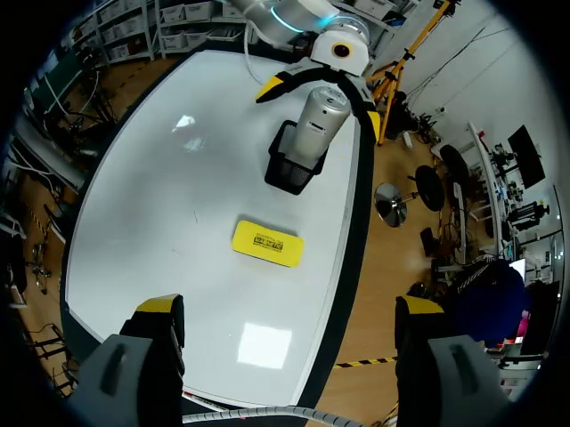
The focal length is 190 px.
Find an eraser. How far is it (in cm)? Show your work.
Location: (268, 243)
Opposite edges: (233, 233), (301, 255)
Size in the image = sqrt((301 - 233)^2 + (255 - 233)^2) = 71 px
True size ≈ 11.1 cm
Depth = focal length * true size / size in the image = 190 * 11.1 / 71 = 29.7 cm
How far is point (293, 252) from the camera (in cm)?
29.2
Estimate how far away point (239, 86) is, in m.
0.388
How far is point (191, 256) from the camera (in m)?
0.278
